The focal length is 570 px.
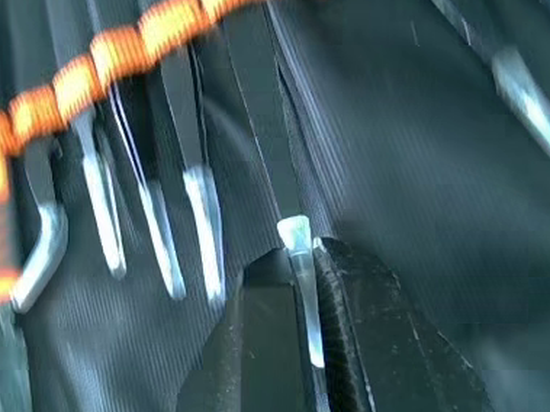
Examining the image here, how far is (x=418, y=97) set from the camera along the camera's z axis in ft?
0.352

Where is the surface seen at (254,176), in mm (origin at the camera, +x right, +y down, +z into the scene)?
(-4, -6, 114)

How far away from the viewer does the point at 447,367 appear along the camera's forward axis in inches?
2.58

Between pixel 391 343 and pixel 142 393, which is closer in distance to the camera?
pixel 391 343

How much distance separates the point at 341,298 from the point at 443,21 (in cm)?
6.4

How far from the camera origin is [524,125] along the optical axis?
103 millimetres

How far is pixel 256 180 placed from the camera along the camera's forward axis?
114mm

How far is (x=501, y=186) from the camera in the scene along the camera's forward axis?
0.331 feet

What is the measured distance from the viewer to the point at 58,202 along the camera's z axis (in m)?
0.124

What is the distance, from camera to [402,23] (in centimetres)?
11.4

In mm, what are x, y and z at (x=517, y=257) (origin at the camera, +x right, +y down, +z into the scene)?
(41, 9, 98)

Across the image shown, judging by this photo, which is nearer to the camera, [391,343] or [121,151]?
[391,343]

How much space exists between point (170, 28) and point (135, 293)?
0.056 m

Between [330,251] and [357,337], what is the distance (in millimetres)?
26

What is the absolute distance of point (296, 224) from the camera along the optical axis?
4.11 inches

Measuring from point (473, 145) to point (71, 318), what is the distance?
0.087m

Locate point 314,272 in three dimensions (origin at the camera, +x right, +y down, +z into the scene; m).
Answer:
(0.006, 0.011, 0.095)

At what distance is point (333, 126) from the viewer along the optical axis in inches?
4.26

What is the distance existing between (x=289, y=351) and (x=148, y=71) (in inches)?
3.13

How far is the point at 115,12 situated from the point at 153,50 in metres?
0.014

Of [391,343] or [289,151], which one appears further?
[289,151]
